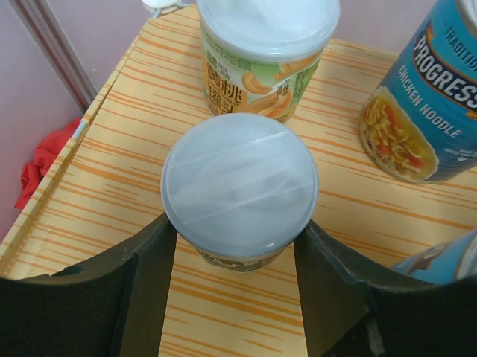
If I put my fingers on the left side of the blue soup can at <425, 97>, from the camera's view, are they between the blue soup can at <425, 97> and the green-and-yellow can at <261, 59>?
yes

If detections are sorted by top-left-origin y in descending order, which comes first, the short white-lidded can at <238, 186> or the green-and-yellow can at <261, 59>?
the short white-lidded can

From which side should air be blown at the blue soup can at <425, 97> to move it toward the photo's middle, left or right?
right

